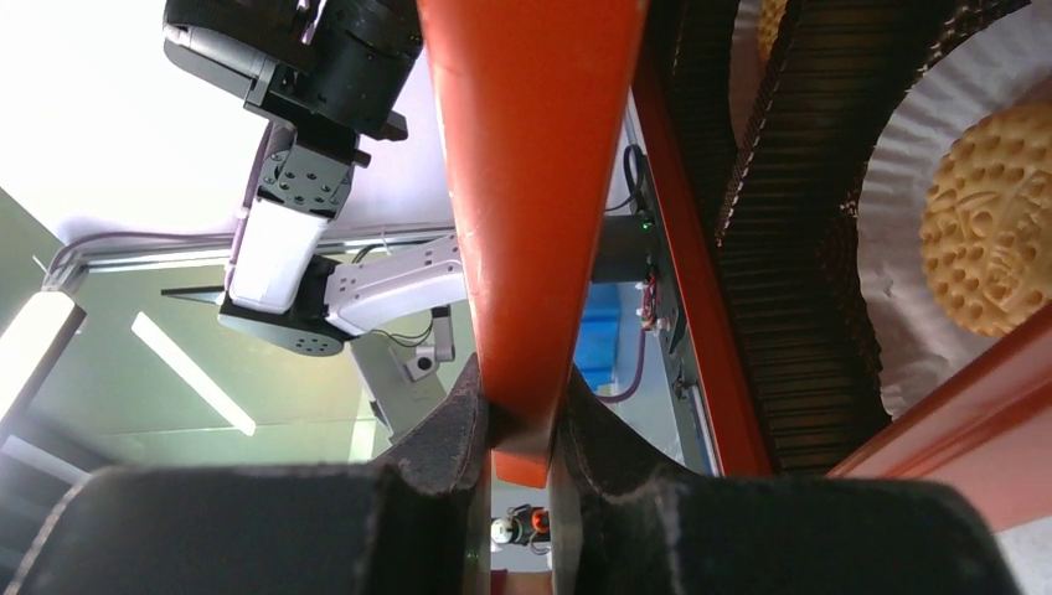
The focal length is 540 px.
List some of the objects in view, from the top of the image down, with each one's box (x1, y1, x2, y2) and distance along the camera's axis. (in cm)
white paper liner: [857, 6, 1052, 418], 12.0 cm
round biscuit: [919, 103, 1052, 337], 12.9 cm

